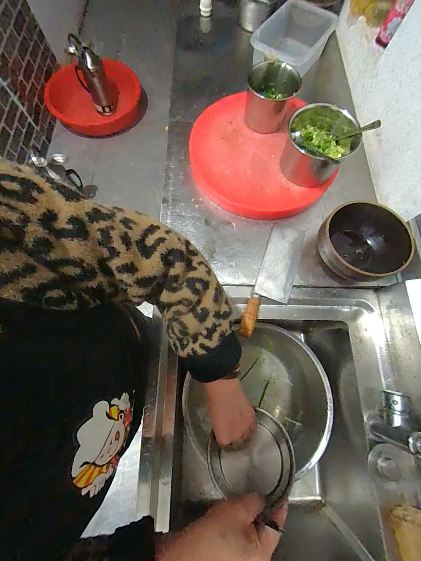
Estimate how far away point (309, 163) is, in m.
0.476
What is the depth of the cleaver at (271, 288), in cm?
52.9
